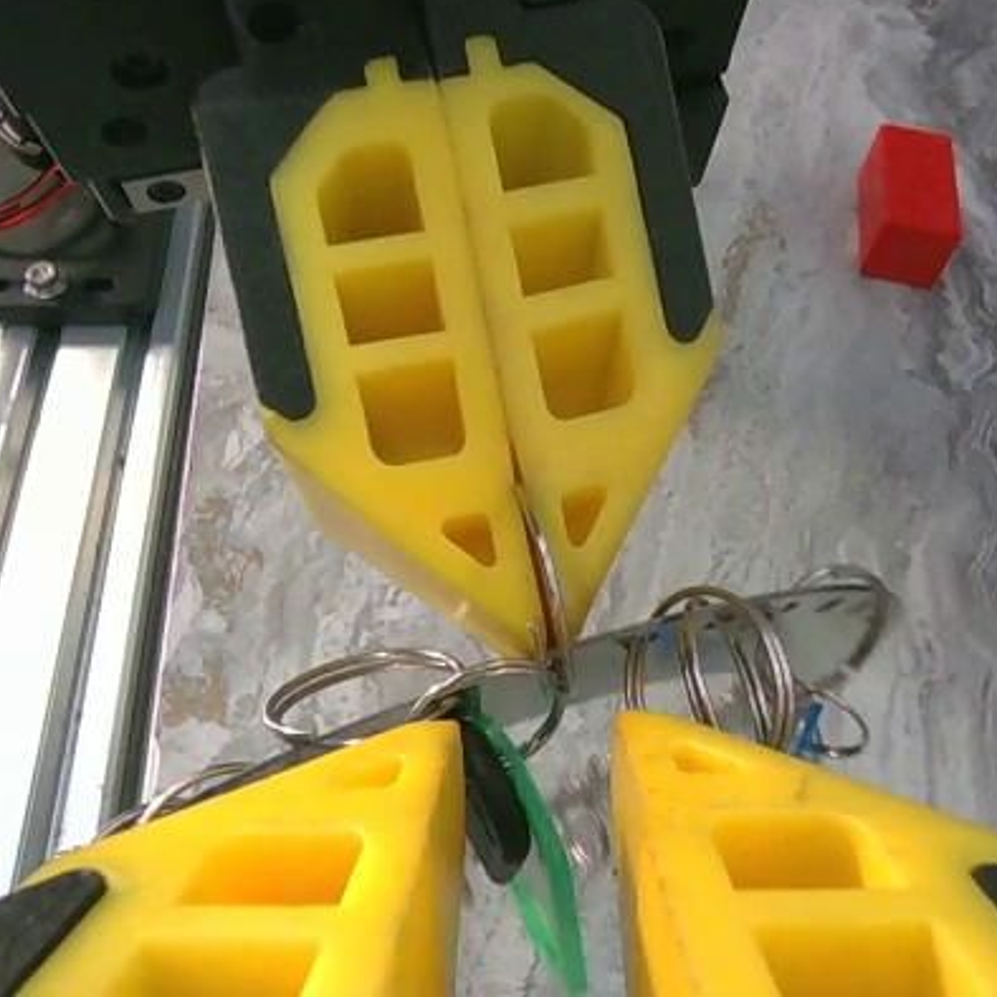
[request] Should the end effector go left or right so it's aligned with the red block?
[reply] right
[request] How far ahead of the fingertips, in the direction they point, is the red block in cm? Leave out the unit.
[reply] 28.6
